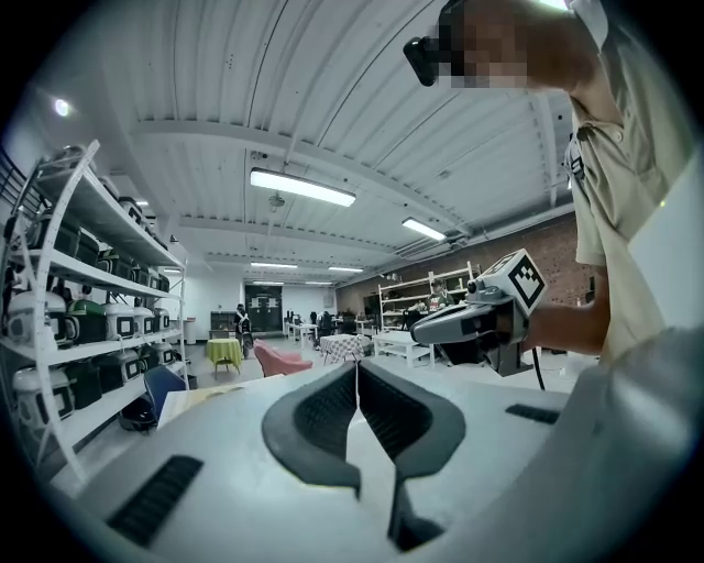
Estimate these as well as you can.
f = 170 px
**Which one is more in the foreground, the point at (358, 338) or the point at (315, 252)? Answer in JSON.**
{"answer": "point at (358, 338)"}

**Of the point at (370, 331) and the point at (288, 181), which is a longer way from the camera? Answer in JSON.**
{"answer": "point at (370, 331)"}

**How far is it from the point at (315, 252) over to the point at (358, 338) (m)? Answer in JSON.**
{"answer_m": 2.60}

**Give the depth of the point at (274, 261) relative to the camera. Use m. Answer in JSON.**
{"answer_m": 4.69}

**Let me know the depth of the point at (470, 205). Use m. Answer in JSON.**
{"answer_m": 2.50}

**In this picture, how far from the camera is the point at (260, 371) (m)? Answer in JSON.**
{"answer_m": 3.02}

